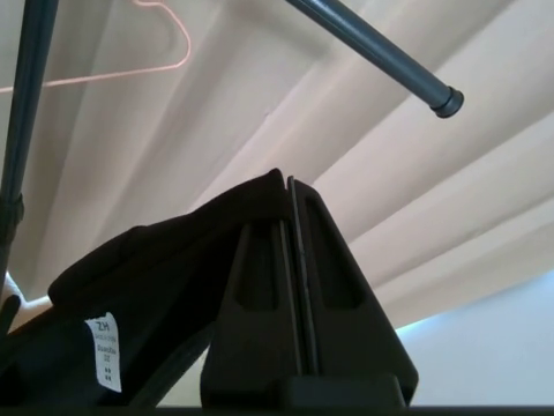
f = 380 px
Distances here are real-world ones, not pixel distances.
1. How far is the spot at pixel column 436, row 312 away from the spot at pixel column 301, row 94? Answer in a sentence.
They're about 0.791 metres apart.
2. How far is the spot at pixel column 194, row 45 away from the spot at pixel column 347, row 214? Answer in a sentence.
They're about 0.421 metres apart.
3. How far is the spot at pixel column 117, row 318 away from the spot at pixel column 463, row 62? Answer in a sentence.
They're about 0.520 metres apart.
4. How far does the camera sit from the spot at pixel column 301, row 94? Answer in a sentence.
I'd estimate 0.542 metres.
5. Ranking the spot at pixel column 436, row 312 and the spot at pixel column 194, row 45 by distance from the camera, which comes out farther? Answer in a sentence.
The spot at pixel column 436, row 312 sits farther back.
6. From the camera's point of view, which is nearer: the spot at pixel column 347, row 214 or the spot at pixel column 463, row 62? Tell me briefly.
Should be the spot at pixel column 463, row 62.
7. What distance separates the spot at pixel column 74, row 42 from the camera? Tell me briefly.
Close to 0.503 metres.
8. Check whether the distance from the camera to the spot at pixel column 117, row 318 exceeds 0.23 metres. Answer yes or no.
no
